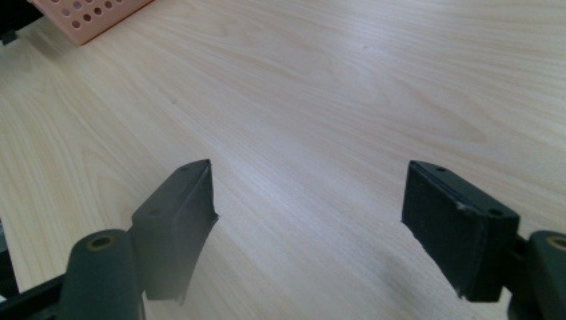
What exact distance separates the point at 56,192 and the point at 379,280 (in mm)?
231

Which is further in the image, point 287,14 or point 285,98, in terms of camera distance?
point 287,14

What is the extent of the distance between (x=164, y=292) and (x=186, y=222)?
18 millimetres

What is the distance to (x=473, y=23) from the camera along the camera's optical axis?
0.712 ft

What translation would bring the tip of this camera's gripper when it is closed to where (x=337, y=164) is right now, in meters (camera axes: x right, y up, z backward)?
(0.024, 0.004, -0.061)

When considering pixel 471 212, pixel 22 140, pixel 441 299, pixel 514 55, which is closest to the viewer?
pixel 471 212

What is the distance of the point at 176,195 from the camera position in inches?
3.00

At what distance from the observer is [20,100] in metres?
0.315

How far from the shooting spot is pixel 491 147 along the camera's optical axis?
0.157m

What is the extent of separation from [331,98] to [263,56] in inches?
3.35

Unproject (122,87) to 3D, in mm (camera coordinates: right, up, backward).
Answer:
(-156, 71, -281)

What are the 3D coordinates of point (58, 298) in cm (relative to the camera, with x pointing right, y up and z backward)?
(-4.4, -2.7, -5.7)

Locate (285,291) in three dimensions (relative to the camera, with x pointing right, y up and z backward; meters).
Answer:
(0.001, -0.063, -0.138)

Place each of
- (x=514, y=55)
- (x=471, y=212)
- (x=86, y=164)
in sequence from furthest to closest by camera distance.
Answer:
(x=86, y=164) > (x=514, y=55) > (x=471, y=212)

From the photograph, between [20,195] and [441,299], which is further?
[20,195]

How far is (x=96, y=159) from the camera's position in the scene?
22.7cm

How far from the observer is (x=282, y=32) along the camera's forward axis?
0.271m

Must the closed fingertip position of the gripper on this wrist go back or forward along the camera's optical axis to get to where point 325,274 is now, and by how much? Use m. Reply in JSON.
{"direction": "forward", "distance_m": 0.026}

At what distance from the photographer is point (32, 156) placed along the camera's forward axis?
24.8 centimetres

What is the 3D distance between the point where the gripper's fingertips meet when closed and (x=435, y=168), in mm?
45

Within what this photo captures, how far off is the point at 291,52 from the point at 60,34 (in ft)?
1.190

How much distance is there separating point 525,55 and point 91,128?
0.335 m

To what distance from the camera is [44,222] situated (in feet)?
0.656

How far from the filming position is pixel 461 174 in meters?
0.152

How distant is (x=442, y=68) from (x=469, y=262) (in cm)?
16.8

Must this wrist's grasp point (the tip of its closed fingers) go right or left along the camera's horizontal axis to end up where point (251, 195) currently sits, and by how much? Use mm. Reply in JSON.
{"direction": "left", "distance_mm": 27}

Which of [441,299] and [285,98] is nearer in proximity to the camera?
[441,299]
